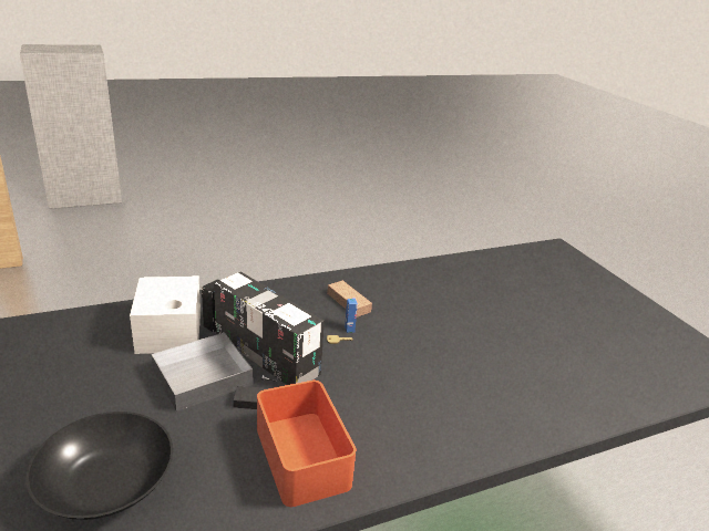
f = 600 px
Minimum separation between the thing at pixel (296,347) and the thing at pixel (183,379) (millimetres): 9
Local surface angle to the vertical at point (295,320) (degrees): 90
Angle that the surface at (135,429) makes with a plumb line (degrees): 41
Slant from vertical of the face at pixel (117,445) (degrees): 57
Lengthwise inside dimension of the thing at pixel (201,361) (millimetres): 114
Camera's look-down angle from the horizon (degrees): 29
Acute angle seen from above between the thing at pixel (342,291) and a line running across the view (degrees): 53
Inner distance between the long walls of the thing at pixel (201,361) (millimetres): 100
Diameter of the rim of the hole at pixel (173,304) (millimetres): 27
